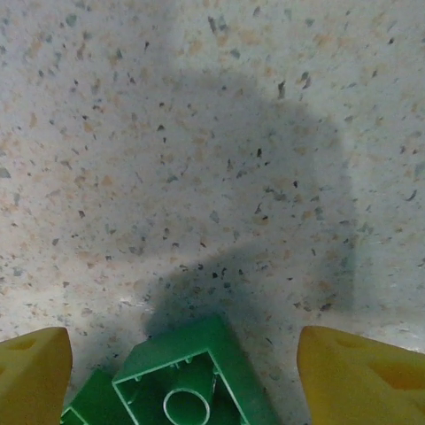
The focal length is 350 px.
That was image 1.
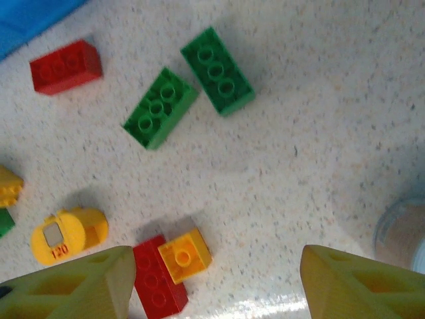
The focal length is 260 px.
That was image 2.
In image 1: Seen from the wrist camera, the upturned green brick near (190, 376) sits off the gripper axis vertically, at 0.4 inches down.
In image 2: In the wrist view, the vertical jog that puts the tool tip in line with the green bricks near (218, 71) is 1.8 inches up.
